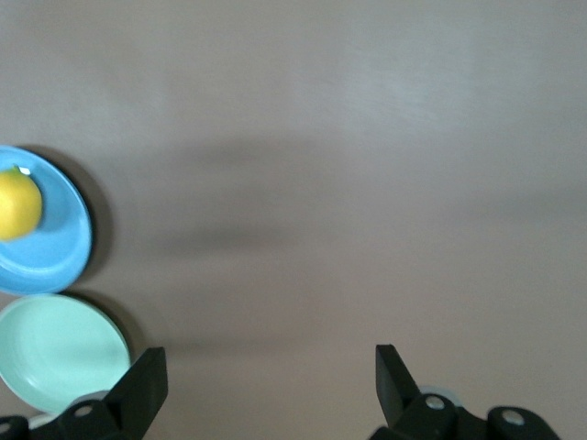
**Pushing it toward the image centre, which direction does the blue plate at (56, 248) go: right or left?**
right

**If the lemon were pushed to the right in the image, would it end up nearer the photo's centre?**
yes

